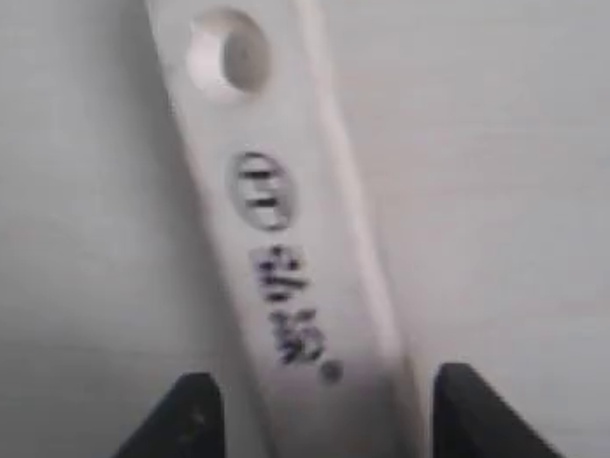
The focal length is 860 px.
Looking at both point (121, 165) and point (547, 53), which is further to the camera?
point (121, 165)

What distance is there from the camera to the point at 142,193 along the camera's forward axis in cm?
16.4

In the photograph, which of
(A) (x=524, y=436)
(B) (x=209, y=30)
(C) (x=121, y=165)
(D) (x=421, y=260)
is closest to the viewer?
(A) (x=524, y=436)

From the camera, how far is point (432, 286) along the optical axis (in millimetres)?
141

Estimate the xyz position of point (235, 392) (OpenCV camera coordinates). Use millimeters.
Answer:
(-12, 29, 157)

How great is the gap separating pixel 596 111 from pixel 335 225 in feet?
0.14

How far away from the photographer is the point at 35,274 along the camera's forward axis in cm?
17.5

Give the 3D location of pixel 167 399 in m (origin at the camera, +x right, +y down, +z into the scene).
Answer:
(-0.017, 0.021, 0.108)

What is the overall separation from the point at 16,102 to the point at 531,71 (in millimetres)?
102

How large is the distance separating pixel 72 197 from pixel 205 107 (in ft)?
0.20

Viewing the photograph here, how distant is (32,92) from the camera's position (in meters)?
0.17

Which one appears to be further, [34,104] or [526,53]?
[34,104]

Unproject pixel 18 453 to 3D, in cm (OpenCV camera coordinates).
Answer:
(-5.8, 4.5, 17.9)

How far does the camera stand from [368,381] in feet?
0.43

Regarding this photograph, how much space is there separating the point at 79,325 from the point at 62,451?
2.6 centimetres

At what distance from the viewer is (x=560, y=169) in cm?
13.2

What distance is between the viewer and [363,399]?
0.428 ft

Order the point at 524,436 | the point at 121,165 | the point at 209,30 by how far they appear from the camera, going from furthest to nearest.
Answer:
the point at 121,165
the point at 209,30
the point at 524,436

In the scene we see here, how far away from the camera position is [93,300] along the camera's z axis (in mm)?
170

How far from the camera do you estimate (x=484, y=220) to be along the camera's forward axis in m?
0.14

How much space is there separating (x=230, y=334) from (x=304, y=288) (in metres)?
0.04

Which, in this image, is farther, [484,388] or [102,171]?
[102,171]
